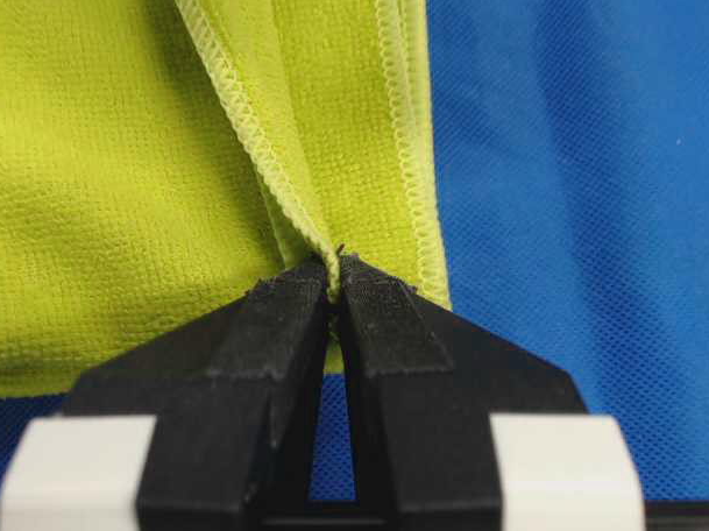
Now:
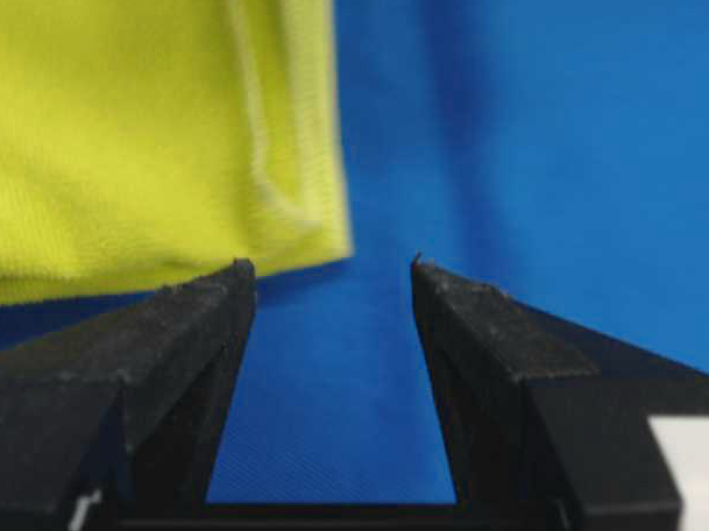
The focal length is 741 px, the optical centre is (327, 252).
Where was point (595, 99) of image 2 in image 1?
out of view
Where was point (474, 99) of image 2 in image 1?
[621, 141]
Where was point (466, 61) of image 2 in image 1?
[611, 90]
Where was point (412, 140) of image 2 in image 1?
[539, 190]
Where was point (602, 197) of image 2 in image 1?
out of view
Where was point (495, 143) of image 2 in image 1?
[648, 201]
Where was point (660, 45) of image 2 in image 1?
out of view
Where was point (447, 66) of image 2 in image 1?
[587, 96]
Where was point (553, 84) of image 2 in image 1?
out of view
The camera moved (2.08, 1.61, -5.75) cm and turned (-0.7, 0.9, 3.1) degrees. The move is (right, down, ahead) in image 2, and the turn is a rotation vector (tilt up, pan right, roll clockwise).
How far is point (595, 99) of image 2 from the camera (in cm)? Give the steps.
Match in image 1: out of view, so can't triangulate
Depth by eye ≈ 24.3 cm
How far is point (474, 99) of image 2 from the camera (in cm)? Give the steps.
Match in image 1: (621, 141)
Lens distortion: small
With the camera's turn undone = (621, 141) rotated by (0.7, -0.9, -3.1) degrees = (602, 117)
Parallax in x = 602 - 474 = 128 px
Pixels from centre = 602 - 327 = 275 px
Depth = (focal length × move right - pixels from centre × move ahead) / parallax = (741 × 2.08 - 275 × (-5.75)) / 128 = (1541.28 - (-1581.25)) / 128 = 3122.53 / 128 = 24.4 cm
